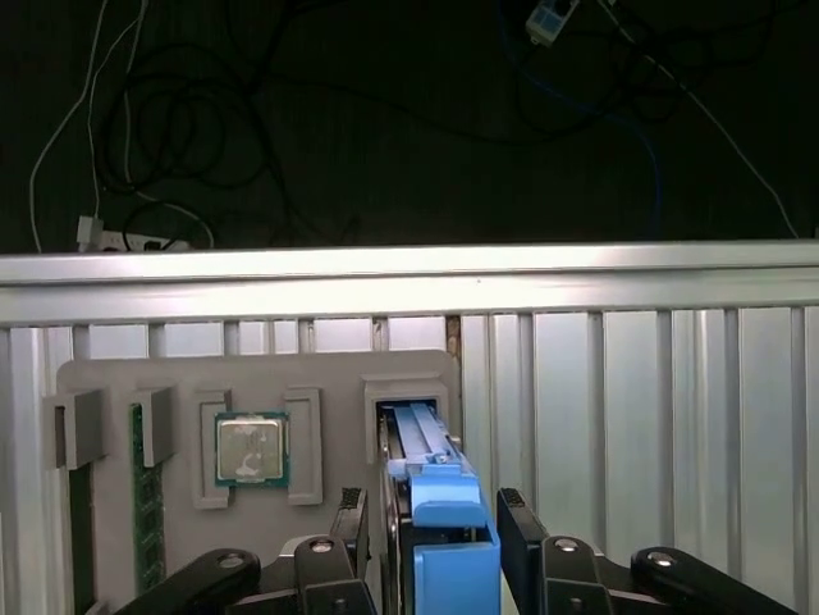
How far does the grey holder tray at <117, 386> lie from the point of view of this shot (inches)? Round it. 10 in
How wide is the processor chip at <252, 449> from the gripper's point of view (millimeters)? 35 mm
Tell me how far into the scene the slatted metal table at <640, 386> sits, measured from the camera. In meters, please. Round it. 0.28 m
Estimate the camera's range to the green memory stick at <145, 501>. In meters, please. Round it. 0.24 m
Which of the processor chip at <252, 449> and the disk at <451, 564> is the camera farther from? the processor chip
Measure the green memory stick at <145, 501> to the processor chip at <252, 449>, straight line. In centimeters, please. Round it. 6 cm
